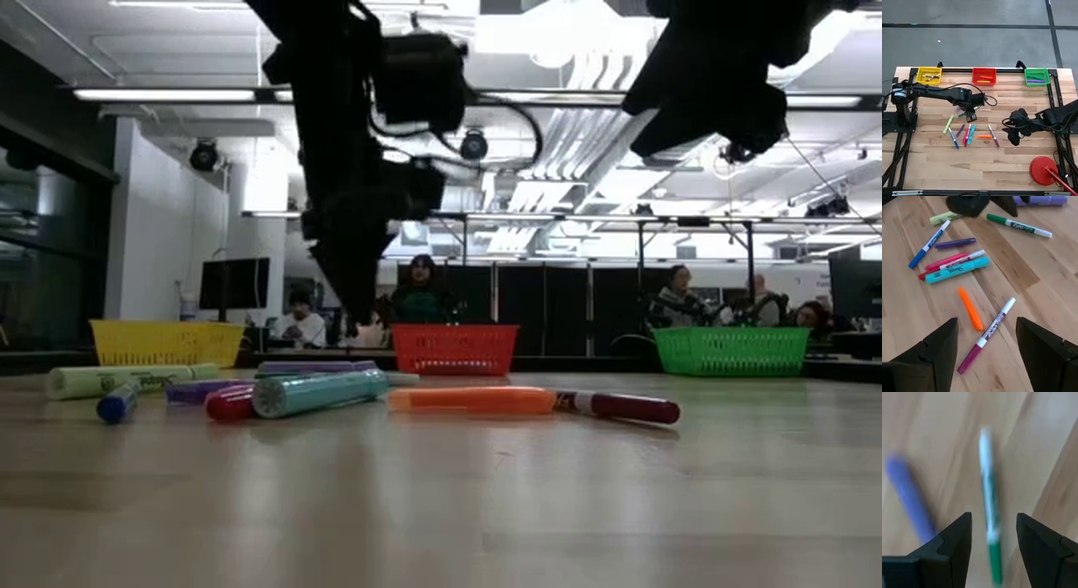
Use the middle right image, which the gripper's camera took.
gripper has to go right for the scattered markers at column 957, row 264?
No
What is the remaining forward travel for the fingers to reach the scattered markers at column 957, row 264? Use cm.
Approx. 22.8 cm
